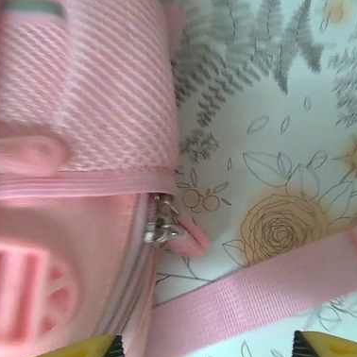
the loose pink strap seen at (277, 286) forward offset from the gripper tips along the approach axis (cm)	6.9
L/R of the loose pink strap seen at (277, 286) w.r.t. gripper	right
